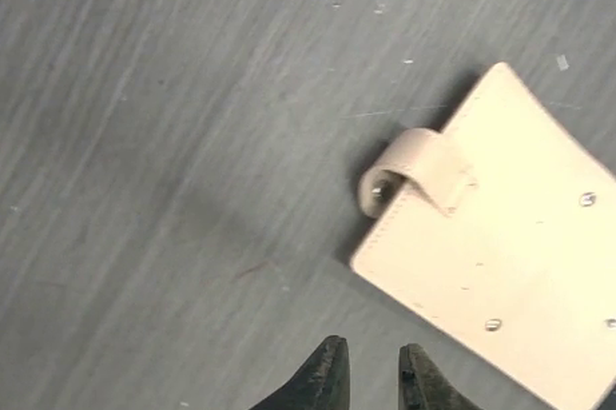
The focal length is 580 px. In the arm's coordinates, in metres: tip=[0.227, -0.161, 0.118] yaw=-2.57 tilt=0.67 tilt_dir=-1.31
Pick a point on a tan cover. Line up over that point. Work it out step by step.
Tan cover: at (516, 246)
Spot straight below the gripper: (316, 267)
Gap right in the picture ≈ 0.090 m
Gap up in the picture ≈ 0.006 m
Picture right, in the arm's axes = (cos(yaw), sin(yaw)) = (cos(-2.57), sin(-2.57)) = (-0.841, -0.541)
Picture up, in the arm's axes = (-sin(yaw), cos(yaw)) = (0.541, -0.841)
Move = gap right × picture right + gap up × picture up = 0.090 × (-0.841, -0.541) + 0.006 × (0.541, -0.841) = (-0.072, -0.054) m
Target = tip + move = (0.227, -0.161) + (-0.072, -0.054) = (0.155, -0.215) m
Length of the move = √((-0.072)² + (-0.054)²) = 0.090 m
Lined up before moving (within 0.02 m)? 0.090 ≥ 0.02, so no
